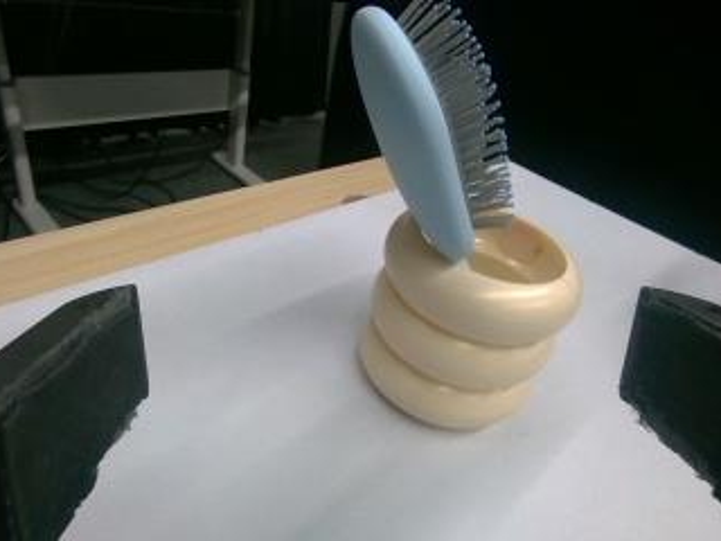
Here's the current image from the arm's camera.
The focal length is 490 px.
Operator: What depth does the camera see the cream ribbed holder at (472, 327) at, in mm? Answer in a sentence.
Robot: Its depth is about 227 millimetres.
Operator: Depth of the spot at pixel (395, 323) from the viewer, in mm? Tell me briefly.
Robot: Roughly 253 millimetres from the viewpoint.
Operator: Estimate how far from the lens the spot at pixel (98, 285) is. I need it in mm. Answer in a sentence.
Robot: I'd say 305 millimetres.
